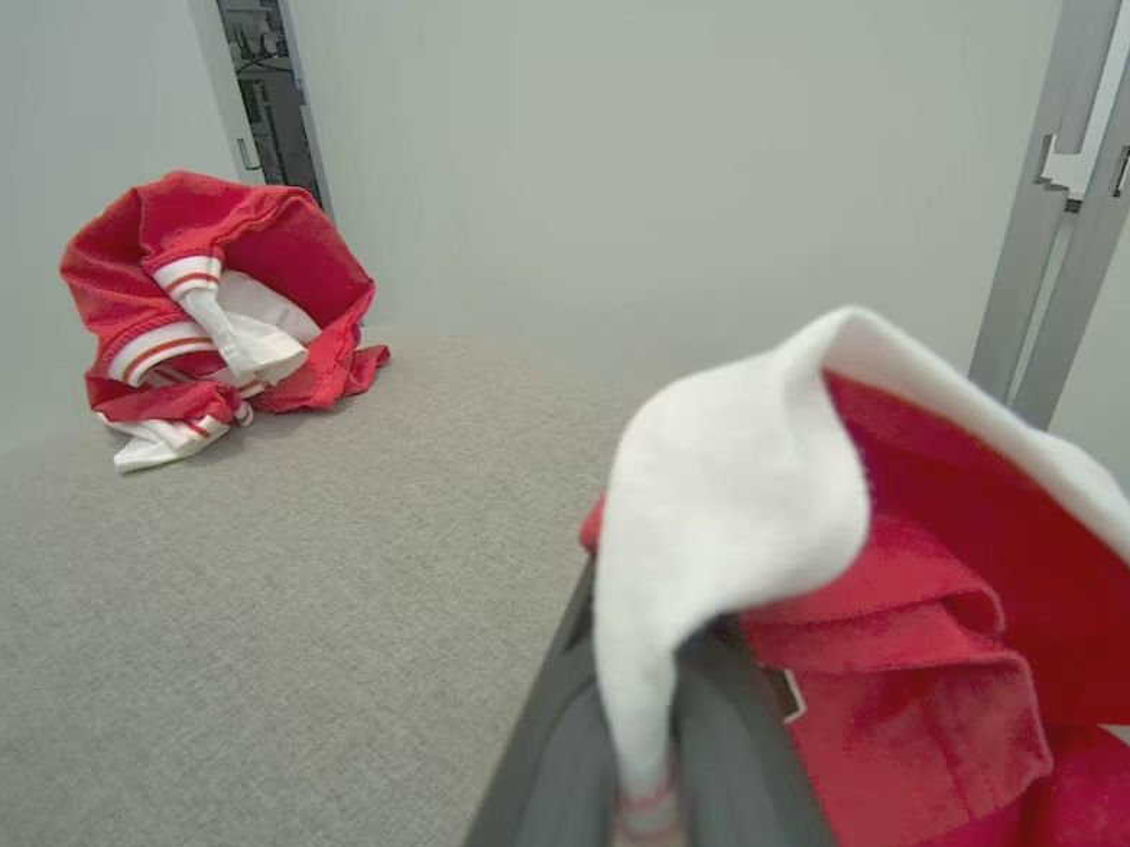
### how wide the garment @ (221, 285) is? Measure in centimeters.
15.7 centimeters

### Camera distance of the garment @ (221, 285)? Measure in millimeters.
414 millimeters

